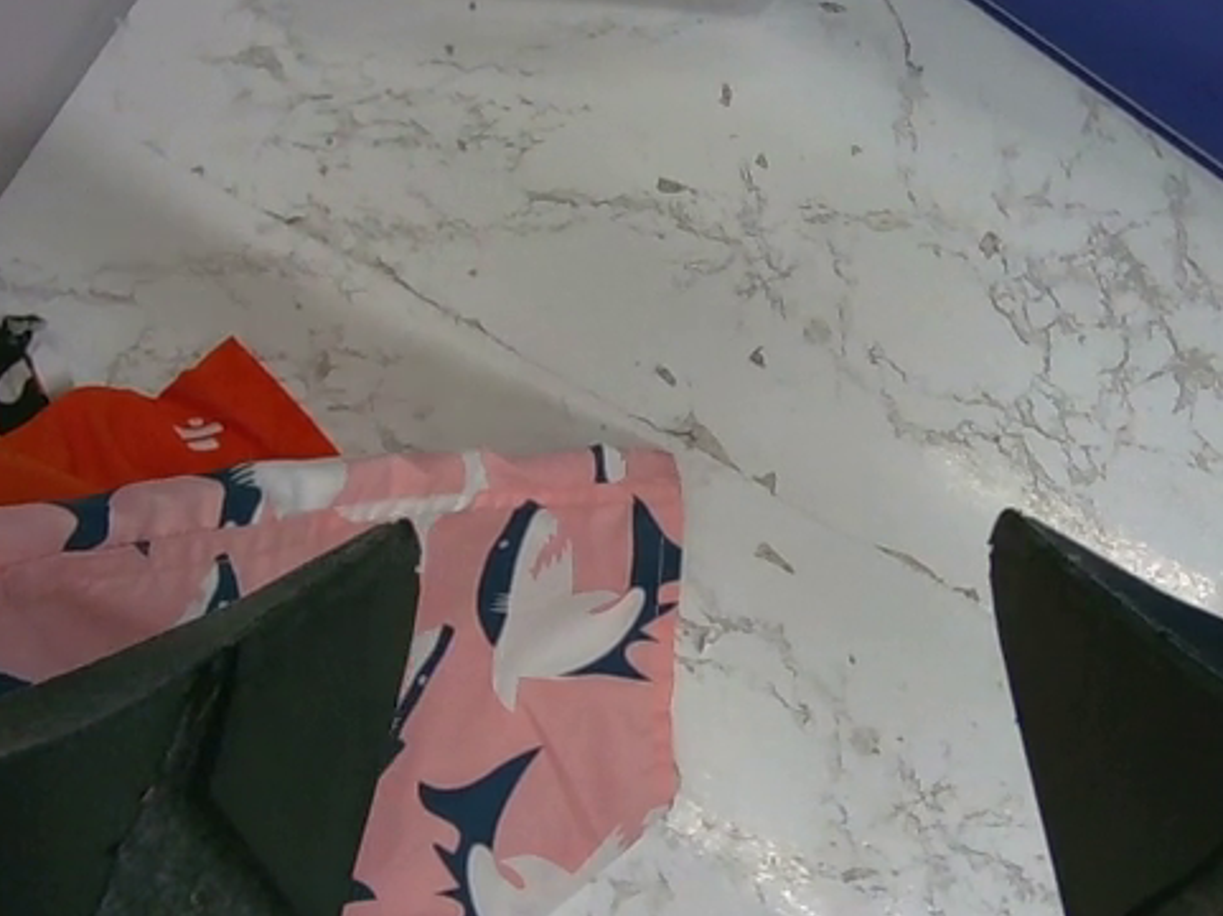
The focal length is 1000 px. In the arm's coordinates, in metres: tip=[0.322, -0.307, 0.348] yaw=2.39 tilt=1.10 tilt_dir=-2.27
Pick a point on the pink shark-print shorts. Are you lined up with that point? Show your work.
Pink shark-print shorts: at (532, 767)
Spot straight below the gripper: (779, 603)
Gap right in the picture: about -0.111 m
Gap up in the picture: about -0.073 m
Picture right, in the arm's axes = (cos(yaw), sin(yaw)) = (cos(2.39), sin(2.39)) = (-0.731, 0.683)
Picture up, in the arm's axes = (-sin(yaw), cos(yaw)) = (-0.683, -0.731)
Move = gap right * picture right + gap up * picture up = -0.111 * (-0.731, 0.683) + (-0.073) * (-0.683, -0.731) = (0.131, -0.022) m
Goal = tip + move = (0.322, -0.307) + (0.131, -0.022) = (0.453, -0.329) m
Length of the move = sqrt(0.131^2 + (-0.022)^2) = 0.133 m
Lined up (within 0.02 m)? 0.133 >= 0.02, so no
